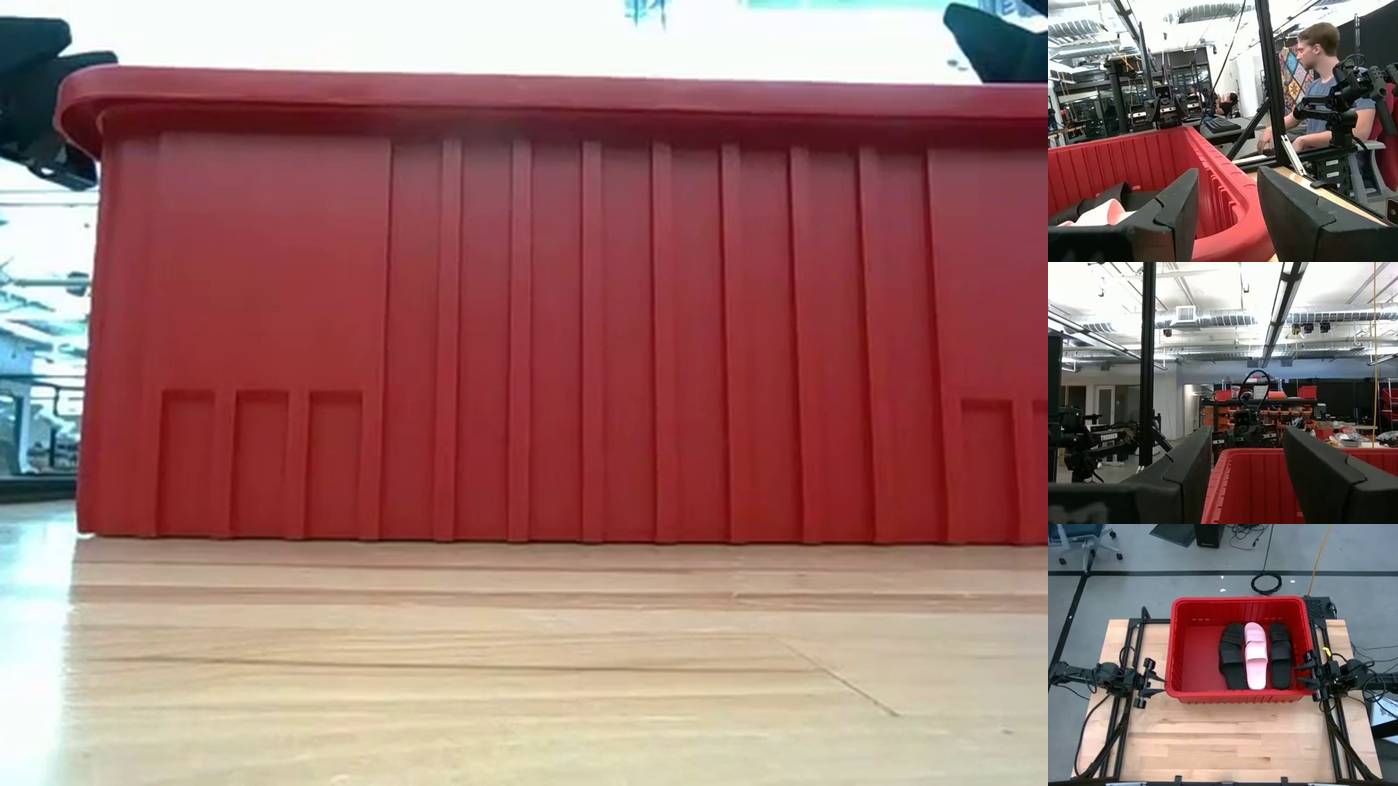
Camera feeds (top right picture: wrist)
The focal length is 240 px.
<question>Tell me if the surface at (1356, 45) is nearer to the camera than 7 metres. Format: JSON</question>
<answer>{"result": true}</answer>
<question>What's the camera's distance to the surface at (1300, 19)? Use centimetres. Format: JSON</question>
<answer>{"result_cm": 495.3}</answer>
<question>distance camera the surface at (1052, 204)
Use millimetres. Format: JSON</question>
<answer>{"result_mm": 562}</answer>
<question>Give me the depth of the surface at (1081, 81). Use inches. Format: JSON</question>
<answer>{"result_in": 225.7}</answer>
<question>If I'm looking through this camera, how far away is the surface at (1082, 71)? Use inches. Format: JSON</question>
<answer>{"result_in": 223.6}</answer>
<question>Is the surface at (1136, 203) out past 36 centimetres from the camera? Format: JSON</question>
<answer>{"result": true}</answer>
